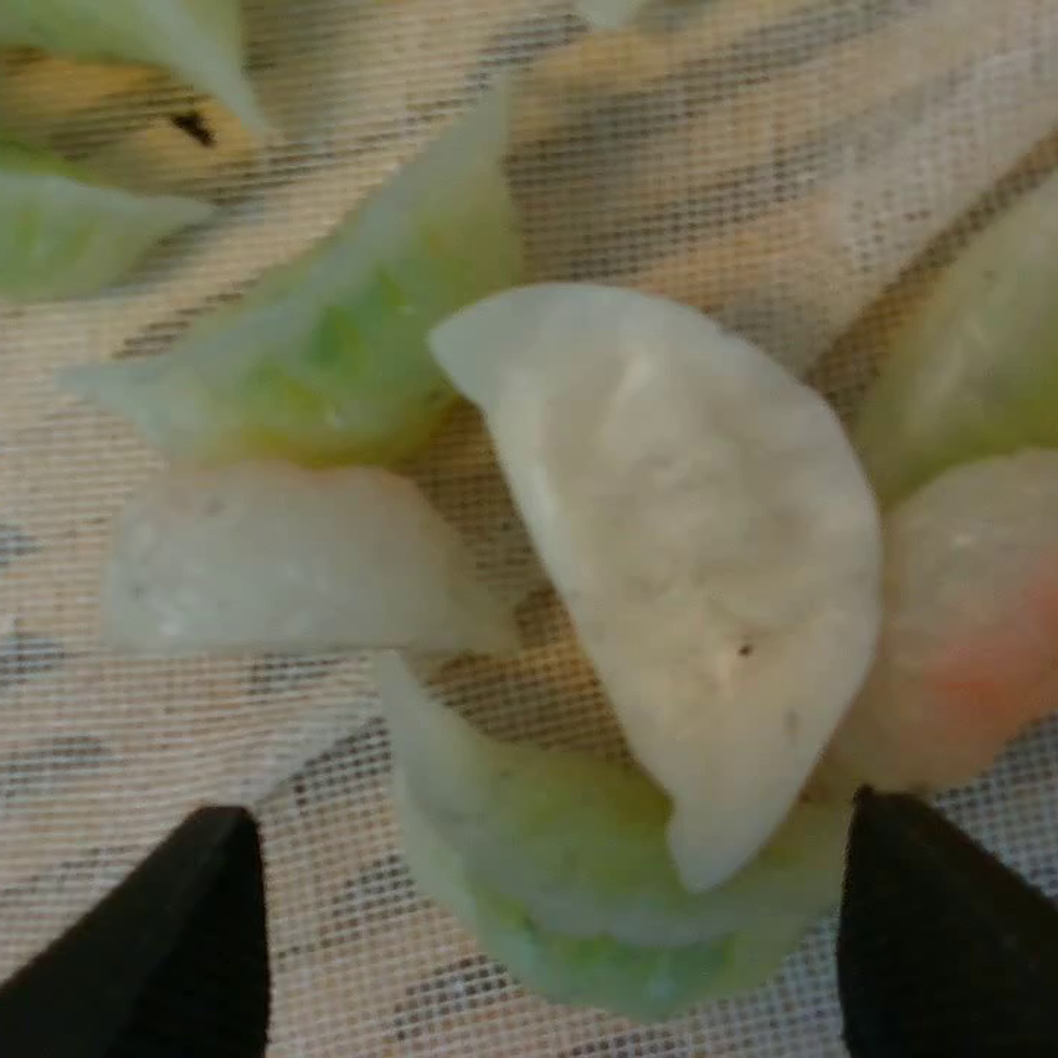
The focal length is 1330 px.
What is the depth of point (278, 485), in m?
0.140
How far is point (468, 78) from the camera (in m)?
0.152
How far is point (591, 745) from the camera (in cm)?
14.7
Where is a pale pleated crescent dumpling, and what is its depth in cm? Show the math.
Location: (682, 472)
Endpoints: (588, 285), (813, 764)
Span in pixels = sqrt((813 - 588)**2 + (764 - 285)**2) = 529 px
True span ~ 5.3 cm
Distance = focal length * true span / span in pixels = 1330 * 5.3 / 529 = 13.3 cm
